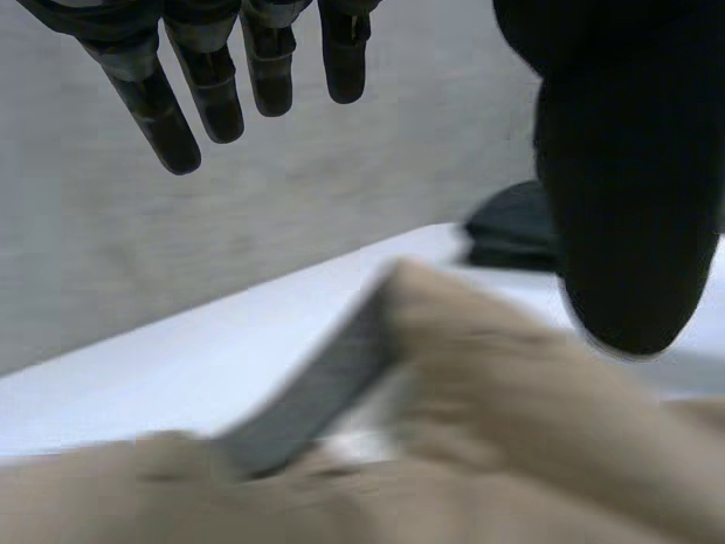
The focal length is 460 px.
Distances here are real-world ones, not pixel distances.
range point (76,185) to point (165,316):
21 cm
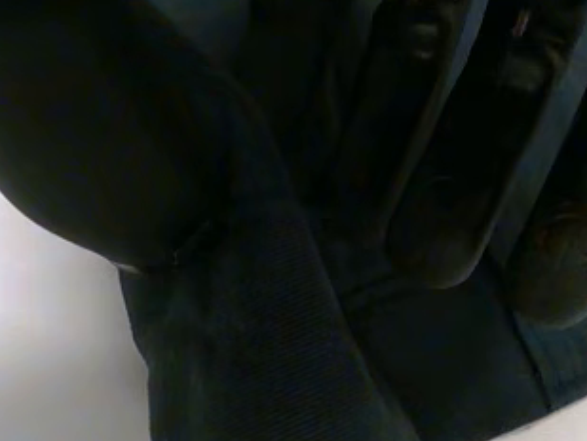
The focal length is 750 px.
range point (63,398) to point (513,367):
9 cm
